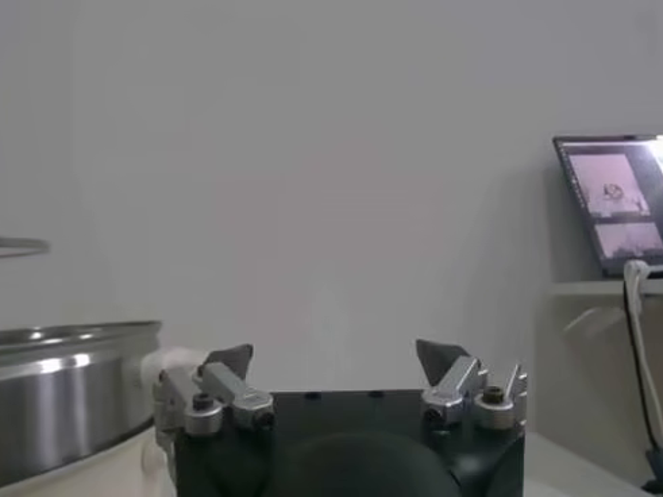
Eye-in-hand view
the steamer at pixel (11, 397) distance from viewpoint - 9.4 in.
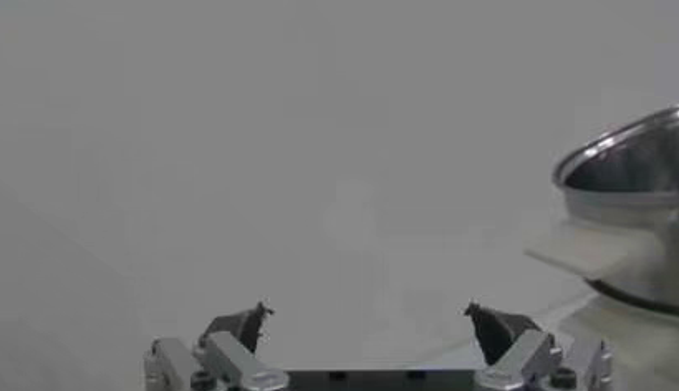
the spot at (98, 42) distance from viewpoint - 22.6 in.
